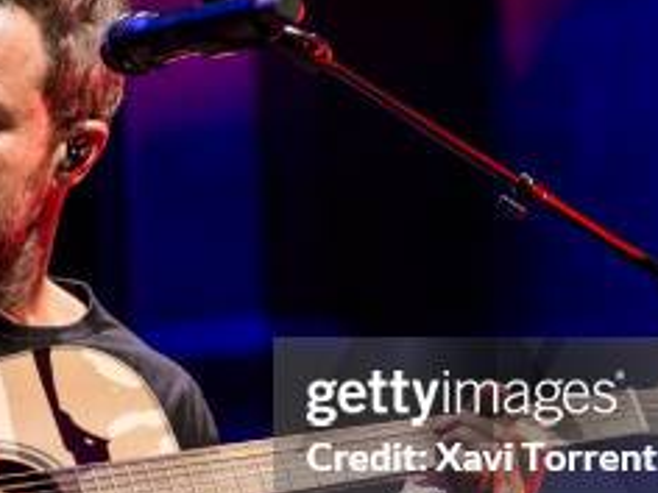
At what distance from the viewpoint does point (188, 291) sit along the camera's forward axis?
5.16 metres

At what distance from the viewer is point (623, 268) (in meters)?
5.42

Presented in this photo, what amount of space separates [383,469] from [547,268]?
2.39m

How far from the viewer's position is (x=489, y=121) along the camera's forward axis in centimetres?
555

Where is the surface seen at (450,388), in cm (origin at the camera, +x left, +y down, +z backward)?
(-23, 28, -423)

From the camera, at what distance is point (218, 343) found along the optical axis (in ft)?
16.6

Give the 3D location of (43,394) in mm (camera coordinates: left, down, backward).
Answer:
(417, 216, -3117)

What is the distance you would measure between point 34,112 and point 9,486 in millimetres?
674

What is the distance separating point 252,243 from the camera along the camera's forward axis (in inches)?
202

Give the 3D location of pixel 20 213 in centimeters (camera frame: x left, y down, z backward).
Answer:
(48, -5, -333)

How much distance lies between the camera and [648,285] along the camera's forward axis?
5304mm

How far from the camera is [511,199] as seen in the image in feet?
9.51

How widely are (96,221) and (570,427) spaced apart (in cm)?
221

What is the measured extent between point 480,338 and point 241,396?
1.97ft

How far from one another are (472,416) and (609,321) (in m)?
2.25

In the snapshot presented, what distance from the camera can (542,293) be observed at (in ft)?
18.1

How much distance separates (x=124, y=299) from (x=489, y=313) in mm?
978

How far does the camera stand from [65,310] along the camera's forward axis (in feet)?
11.4
